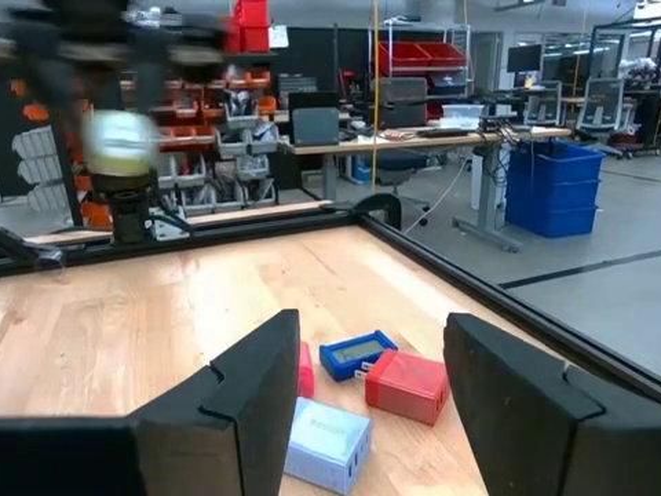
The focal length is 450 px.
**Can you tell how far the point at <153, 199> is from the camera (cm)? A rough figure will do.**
That's 68 centimetres.

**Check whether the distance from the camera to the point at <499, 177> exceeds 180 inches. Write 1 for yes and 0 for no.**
0

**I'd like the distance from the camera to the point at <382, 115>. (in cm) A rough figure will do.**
I'd estimate 301 centimetres.

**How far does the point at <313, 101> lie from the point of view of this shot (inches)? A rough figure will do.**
It's 85 inches away.

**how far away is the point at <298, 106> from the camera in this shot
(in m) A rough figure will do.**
It's 2.16 metres away.

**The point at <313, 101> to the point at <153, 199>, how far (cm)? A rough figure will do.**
Around 163 centimetres, point to point.

